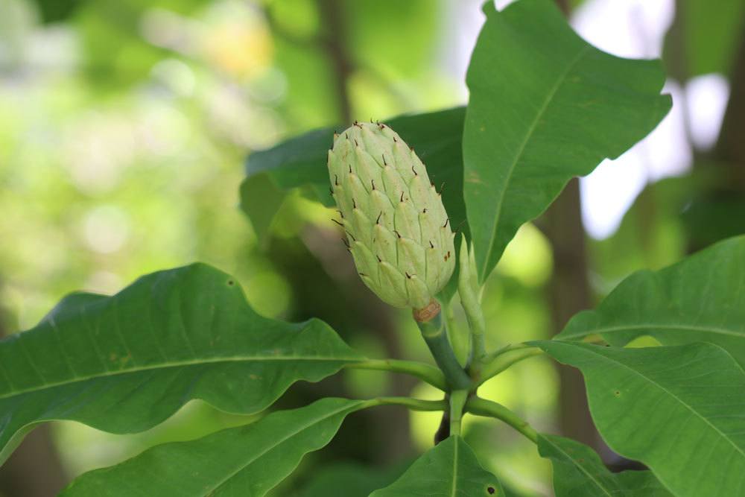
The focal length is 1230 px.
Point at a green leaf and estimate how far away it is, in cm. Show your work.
Location: (315, 172)
Edge pixels: (243, 181), (460, 150)
Apparent size = √((460 - 243)² + (181 - 150)²) = 219 px
Real size ≈ 10.0 cm
Depth = focal length × real size / apparent size = 1230 × 10.0 / 219 = 56.2 cm
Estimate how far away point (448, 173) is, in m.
0.542
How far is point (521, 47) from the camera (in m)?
0.543
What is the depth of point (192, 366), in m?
0.492
